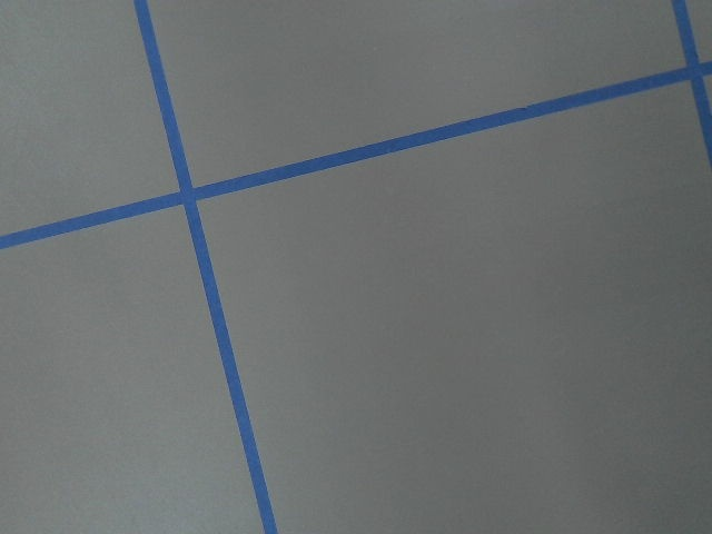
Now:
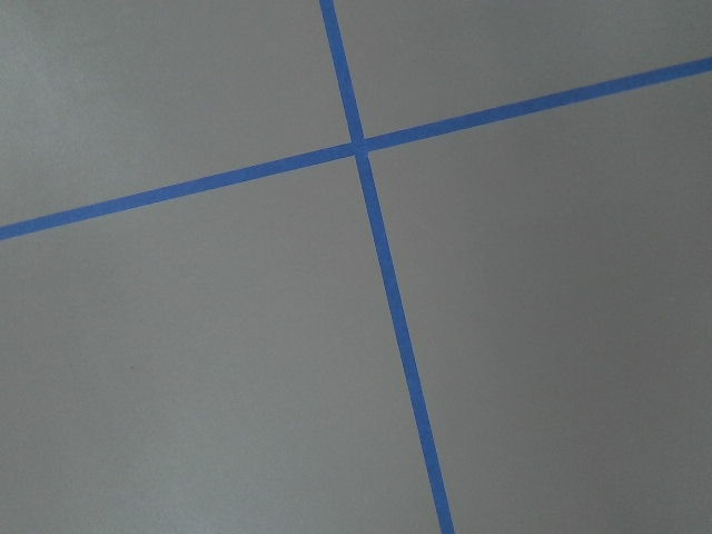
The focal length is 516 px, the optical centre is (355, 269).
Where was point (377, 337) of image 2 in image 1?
[208, 377]
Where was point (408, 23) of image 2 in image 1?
[232, 78]
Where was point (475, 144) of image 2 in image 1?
[297, 192]
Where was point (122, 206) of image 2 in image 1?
out of view
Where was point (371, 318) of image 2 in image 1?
[201, 359]
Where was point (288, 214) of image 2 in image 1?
[121, 259]
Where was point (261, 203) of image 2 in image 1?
[95, 249]
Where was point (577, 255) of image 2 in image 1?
[395, 297]
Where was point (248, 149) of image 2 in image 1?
[82, 198]
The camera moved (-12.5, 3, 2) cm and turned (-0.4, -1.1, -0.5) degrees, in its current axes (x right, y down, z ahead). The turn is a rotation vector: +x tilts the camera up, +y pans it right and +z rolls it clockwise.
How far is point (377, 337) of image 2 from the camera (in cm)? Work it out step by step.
In image 1: (208, 377)
Lens distortion: small
Without the rotation = (208, 377) rotated by (0.4, 1.1, 0.5) degrees = (218, 371)
Shift in x = 218 - 377 = -159 px
Pixels from centre = 218 - 355 = -137 px
Depth = (focal length * move right - pixels from centre * move ahead) / shift = (516 * (-12.5) - (-137) * 2) / (-159) = (-6450 - (-274)) / (-159) = -6176 / (-159) = 38.8 cm
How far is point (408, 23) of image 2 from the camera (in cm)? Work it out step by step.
In image 1: (232, 78)
Lens distortion: small
Without the rotation = (232, 78) rotated by (0.4, 1.1, 0.5) degrees = (244, 74)
Shift in x = 244 - 408 = -164 px
Pixels from centre = 244 - 355 = -111 px
Depth = (focal length * move right - pixels from centre * move ahead) / shift = (516 * (-12.5) - (-111) * 2) / (-164) = (-6450 - (-222)) / (-164) = -6228 / (-164) = 38.0 cm
